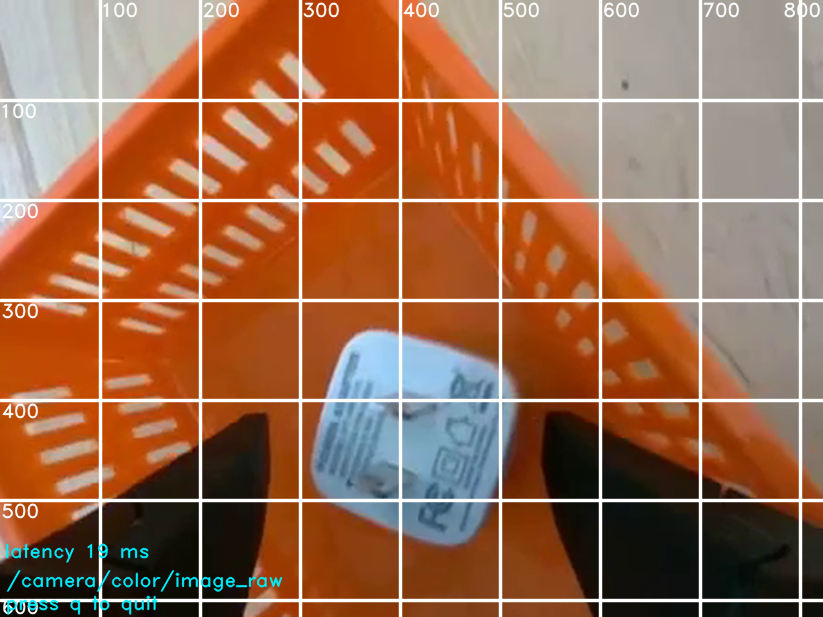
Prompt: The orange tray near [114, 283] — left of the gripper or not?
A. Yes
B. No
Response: A

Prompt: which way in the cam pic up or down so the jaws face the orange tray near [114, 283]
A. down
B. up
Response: B

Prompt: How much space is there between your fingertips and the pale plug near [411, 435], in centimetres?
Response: 0.4 centimeters

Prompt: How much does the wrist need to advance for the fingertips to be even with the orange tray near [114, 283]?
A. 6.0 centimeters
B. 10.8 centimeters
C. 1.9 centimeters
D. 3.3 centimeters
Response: D

